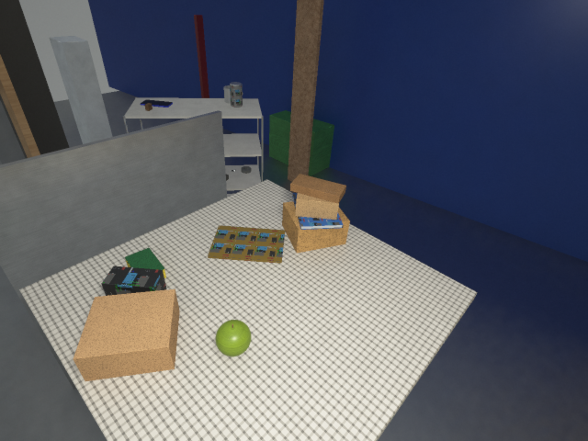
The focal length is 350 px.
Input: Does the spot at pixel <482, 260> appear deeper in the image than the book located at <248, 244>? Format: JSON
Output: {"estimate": true}
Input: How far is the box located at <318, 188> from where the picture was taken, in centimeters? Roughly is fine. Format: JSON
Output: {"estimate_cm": 100}
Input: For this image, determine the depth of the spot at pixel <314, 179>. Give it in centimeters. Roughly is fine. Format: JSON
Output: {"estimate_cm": 104}
